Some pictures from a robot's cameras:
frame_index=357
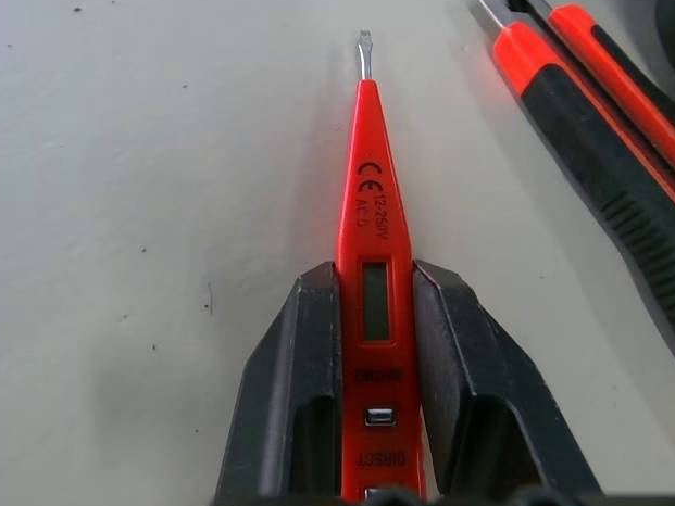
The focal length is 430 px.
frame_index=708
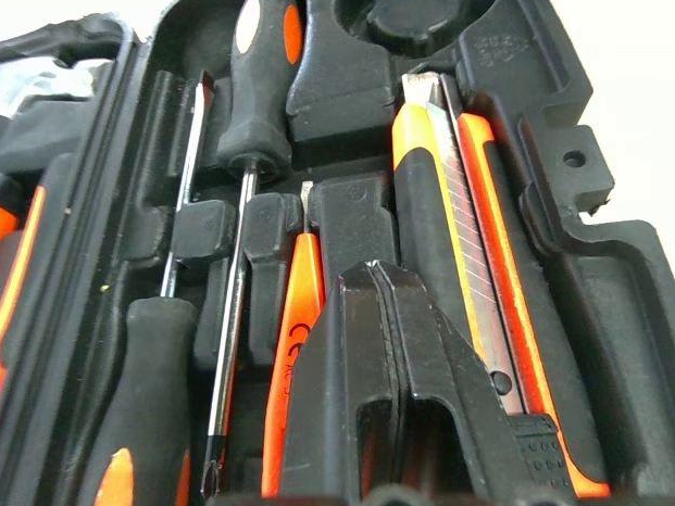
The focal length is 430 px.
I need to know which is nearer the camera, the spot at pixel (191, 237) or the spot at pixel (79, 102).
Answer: the spot at pixel (191, 237)
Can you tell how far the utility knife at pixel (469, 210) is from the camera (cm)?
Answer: approximately 11.3 cm
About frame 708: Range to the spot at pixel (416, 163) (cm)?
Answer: approximately 11.7 cm
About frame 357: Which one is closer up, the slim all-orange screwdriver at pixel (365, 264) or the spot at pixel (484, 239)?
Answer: the slim all-orange screwdriver at pixel (365, 264)
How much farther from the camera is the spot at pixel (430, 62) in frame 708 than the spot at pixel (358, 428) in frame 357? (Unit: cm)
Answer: 6.2 cm
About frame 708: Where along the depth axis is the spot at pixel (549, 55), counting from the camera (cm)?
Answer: approximately 12.0 cm
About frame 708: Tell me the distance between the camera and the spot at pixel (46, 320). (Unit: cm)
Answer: approximately 12.3 cm
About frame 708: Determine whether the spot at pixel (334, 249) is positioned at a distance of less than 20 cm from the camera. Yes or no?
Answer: yes
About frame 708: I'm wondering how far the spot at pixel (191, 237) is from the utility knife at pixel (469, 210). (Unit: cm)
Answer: approximately 8.0 cm
